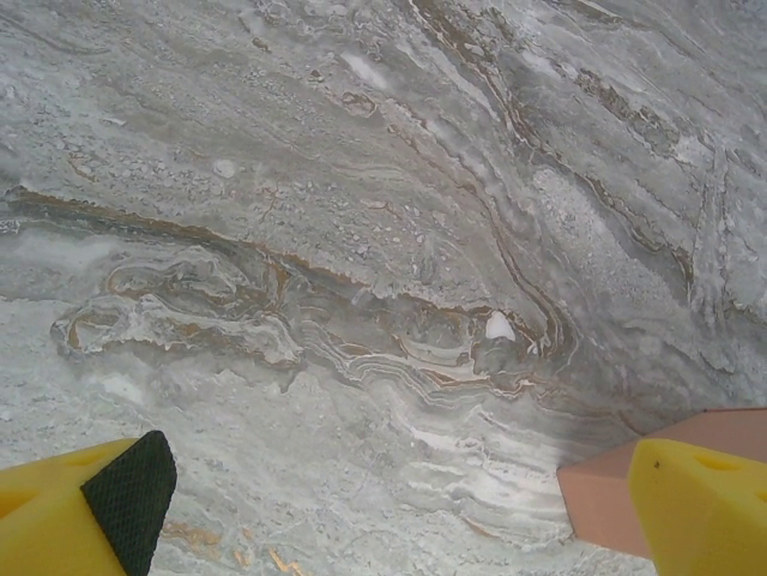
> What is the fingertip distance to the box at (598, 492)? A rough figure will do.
20cm
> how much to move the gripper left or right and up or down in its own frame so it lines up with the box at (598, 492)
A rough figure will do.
11cm right; 13cm down
